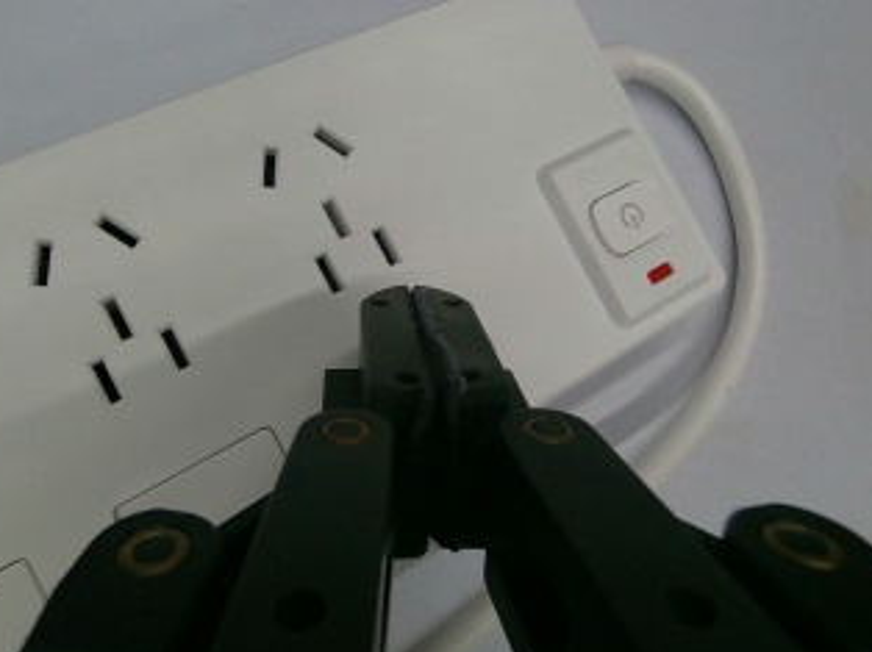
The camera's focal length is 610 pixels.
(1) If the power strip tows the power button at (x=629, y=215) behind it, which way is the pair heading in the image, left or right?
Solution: left
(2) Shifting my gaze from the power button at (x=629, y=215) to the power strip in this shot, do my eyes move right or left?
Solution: left
